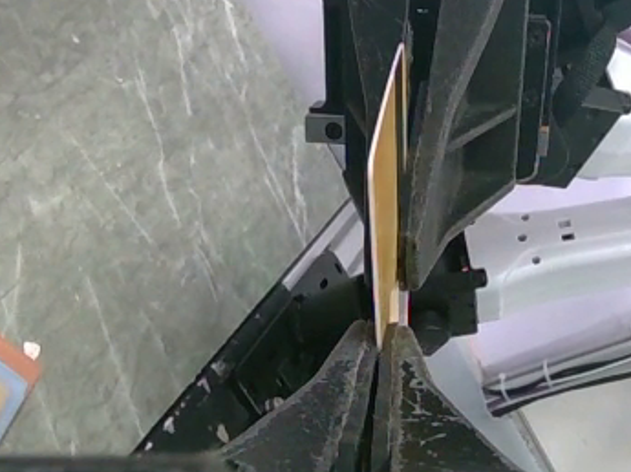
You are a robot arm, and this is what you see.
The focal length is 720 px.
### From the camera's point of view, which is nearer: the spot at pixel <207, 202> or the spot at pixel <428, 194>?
spot at pixel <428, 194>

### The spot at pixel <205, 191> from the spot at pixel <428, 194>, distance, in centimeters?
38.6

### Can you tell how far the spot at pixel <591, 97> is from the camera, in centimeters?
31.3

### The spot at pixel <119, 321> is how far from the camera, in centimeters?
41.5

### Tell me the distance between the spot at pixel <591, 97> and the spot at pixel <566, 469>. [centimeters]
81.1

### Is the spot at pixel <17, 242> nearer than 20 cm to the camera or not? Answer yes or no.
no

